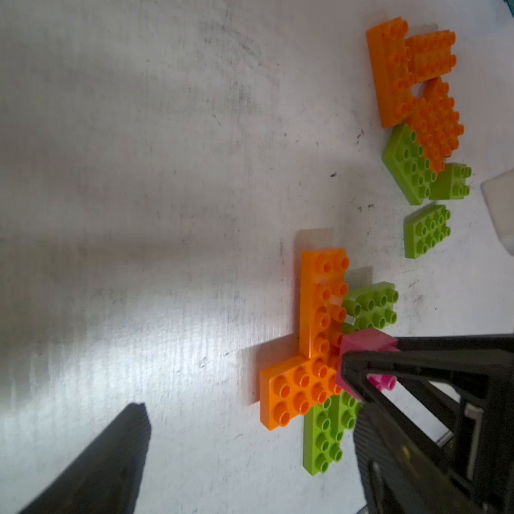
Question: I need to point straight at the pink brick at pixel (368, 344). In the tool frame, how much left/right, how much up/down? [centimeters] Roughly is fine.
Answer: right 7, then down 4

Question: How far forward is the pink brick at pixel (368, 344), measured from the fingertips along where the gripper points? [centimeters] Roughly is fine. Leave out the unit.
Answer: 7

